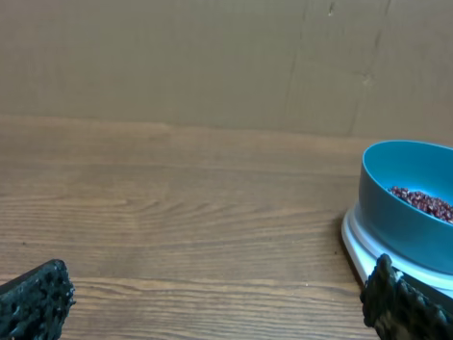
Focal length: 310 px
Report fingertip-to-bright blue bowl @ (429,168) range. Use centimeters.
37.2 centimetres
